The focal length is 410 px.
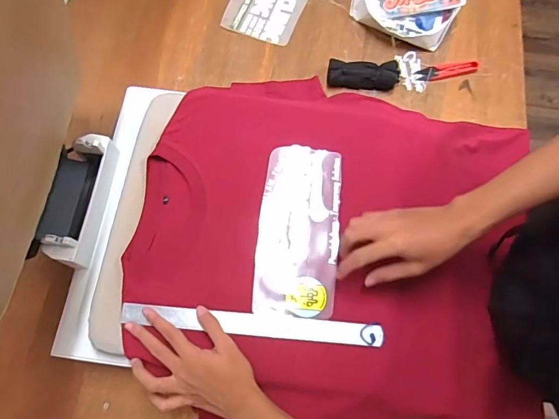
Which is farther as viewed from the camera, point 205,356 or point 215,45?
point 215,45

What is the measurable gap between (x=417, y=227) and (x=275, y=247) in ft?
0.613

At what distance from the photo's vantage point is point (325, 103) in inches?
25.85

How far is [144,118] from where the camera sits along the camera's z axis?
62.4cm

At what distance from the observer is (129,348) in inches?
20.38

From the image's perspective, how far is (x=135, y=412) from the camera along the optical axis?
588 millimetres

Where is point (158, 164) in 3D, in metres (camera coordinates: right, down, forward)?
(-0.174, -0.065, 0.589)

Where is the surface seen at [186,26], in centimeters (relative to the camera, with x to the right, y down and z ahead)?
(-18.3, -36.0, 80.7)

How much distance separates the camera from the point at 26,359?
0.616m

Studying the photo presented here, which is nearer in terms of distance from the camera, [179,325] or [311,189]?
[179,325]

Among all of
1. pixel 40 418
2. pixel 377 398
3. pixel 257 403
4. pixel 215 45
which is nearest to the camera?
pixel 257 403

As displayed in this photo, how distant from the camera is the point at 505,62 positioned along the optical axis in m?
0.815

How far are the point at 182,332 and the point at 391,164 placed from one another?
1.271ft

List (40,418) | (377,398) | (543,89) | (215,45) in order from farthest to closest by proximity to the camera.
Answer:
(543,89)
(215,45)
(40,418)
(377,398)

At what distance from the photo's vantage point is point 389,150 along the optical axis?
63.1cm

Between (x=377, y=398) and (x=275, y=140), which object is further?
(x=275, y=140)

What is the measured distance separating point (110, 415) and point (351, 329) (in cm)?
36.7

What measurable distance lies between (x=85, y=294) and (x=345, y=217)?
0.387m

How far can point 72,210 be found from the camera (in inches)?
23.80

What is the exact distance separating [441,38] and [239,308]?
63.0cm

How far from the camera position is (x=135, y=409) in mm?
590

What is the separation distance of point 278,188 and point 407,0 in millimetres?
496

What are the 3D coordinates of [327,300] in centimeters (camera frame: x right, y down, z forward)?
(6.2, 11.8, 54.1)
